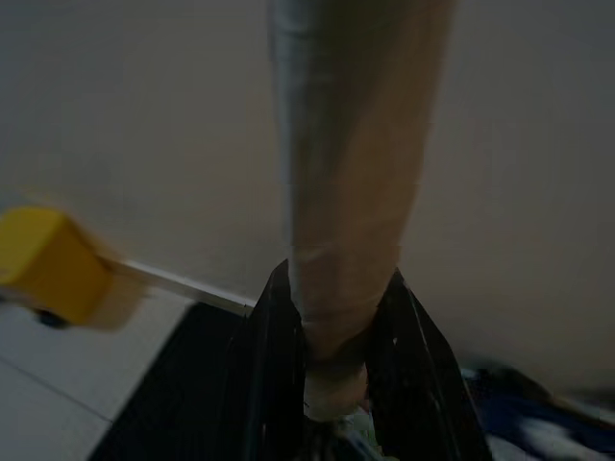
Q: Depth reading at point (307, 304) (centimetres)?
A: It's 7 centimetres away.
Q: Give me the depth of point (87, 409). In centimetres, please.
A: I'd estimate 80 centimetres.
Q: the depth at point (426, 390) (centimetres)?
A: I'd estimate 6 centimetres.
